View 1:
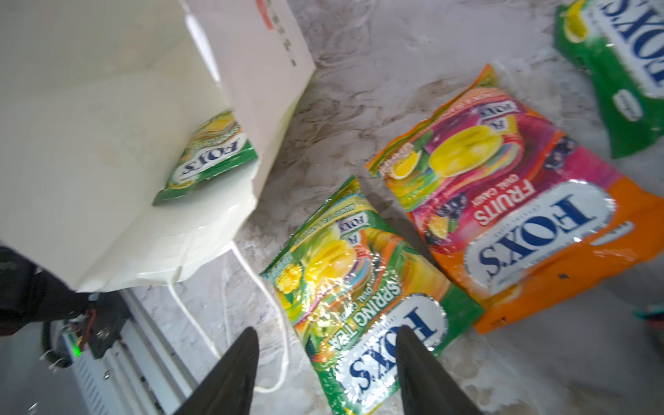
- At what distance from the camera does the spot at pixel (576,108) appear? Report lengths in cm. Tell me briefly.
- Around 19.1 cm.
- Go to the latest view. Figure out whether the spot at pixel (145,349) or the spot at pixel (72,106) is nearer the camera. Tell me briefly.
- The spot at pixel (72,106) is the nearer one.
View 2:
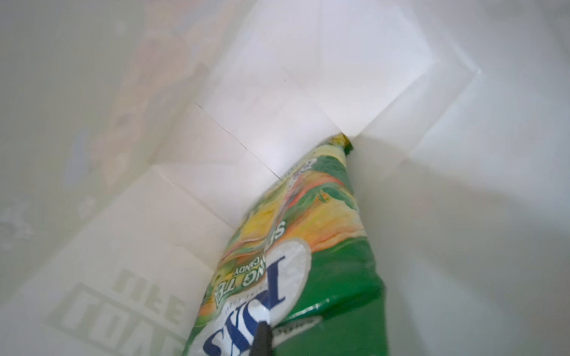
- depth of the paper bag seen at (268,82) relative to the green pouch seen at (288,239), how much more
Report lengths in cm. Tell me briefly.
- Depth difference is 6.9 cm.
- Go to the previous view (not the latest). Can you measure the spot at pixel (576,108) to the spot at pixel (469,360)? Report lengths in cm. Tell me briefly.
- ~20.9 cm
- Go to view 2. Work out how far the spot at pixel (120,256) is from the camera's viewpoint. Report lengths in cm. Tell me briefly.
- About 14.8 cm.
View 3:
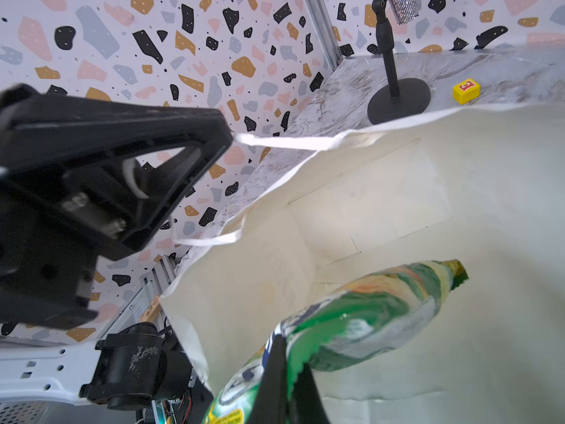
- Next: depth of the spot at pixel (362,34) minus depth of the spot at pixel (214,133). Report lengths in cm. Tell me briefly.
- That's about 49.6 cm.
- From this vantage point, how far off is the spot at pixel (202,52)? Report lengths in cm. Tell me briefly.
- The spot at pixel (202,52) sits about 53.0 cm away.
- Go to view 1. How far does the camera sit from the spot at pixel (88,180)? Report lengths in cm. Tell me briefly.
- Depth: 19.6 cm.
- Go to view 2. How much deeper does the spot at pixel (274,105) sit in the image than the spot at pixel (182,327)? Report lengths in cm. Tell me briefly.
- Something like 4.4 cm.
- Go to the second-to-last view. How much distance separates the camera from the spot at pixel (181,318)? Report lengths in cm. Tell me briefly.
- Depth: 15.7 cm.
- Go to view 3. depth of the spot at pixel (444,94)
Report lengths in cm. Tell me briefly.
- Around 42.5 cm.
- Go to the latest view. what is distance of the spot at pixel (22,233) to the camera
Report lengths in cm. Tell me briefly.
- Looks like 8.8 cm.
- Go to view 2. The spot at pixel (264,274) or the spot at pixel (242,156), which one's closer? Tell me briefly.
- The spot at pixel (264,274) is the nearer one.
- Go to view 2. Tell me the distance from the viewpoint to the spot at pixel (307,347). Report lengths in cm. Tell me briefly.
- The depth is 7.4 cm.
